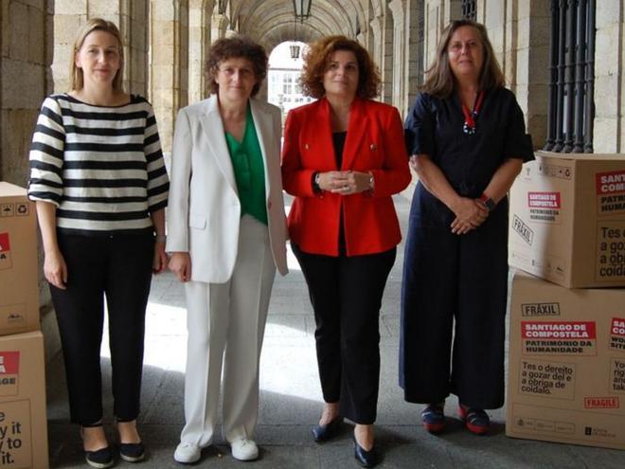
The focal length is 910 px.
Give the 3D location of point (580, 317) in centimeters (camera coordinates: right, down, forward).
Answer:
(110, 34, 377)

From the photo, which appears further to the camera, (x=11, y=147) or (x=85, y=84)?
(x=11, y=147)

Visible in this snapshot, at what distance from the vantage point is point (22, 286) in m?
3.42

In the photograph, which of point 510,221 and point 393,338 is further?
point 393,338

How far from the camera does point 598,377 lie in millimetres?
3792

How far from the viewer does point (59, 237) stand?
3.37 m

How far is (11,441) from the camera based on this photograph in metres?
3.41

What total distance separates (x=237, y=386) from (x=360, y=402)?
0.50 metres

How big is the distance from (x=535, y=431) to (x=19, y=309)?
218cm

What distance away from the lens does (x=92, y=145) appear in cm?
333

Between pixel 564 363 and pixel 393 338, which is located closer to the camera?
pixel 564 363

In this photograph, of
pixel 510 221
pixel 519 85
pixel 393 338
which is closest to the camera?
pixel 510 221

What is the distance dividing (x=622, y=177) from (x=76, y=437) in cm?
251

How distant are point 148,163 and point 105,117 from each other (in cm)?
25

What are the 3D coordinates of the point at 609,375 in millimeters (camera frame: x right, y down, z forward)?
(1221, 581, 3782)

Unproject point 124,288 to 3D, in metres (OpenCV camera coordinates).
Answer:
(-0.72, 0.21, 3.48)

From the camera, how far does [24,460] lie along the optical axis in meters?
3.44

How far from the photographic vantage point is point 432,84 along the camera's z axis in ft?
12.5

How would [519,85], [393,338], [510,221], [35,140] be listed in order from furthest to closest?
[519,85] > [393,338] > [510,221] > [35,140]

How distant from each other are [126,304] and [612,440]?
2.07 m

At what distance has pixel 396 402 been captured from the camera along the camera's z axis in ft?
14.5

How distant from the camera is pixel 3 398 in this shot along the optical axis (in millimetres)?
3371

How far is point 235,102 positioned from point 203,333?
2.91 feet
